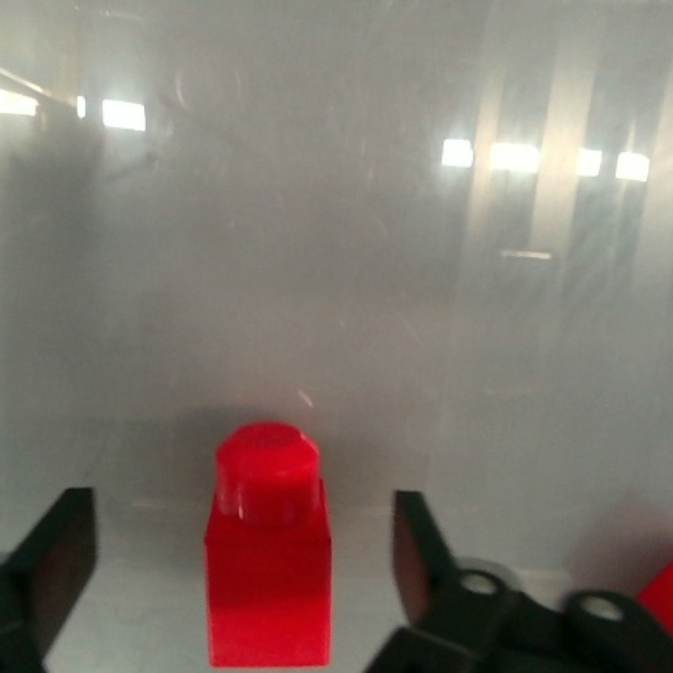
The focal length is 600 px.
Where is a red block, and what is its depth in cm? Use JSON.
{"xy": [269, 580], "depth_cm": 14.3}
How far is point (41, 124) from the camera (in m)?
0.16
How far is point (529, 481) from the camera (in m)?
0.18
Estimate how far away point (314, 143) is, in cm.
15.7
